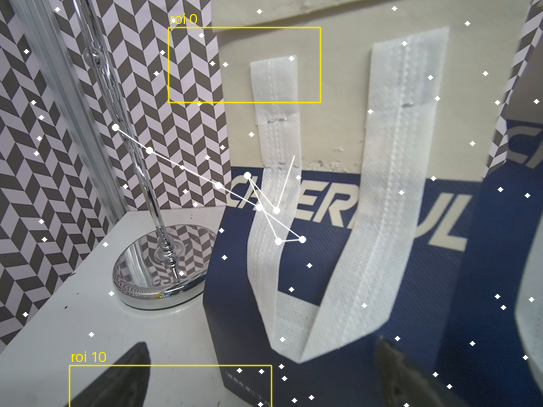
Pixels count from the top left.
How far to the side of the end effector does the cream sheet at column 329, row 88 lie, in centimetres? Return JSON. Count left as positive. {"left_cm": -3.7}
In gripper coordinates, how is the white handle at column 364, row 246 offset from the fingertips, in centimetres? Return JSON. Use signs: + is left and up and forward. {"left_cm": -5.2, "up_cm": 3.0, "forward_cm": 2.6}
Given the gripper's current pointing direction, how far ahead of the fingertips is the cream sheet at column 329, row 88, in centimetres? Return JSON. {"result_cm": 6.0}
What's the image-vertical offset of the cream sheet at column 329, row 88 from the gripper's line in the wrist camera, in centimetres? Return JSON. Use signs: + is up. {"up_cm": 9.1}
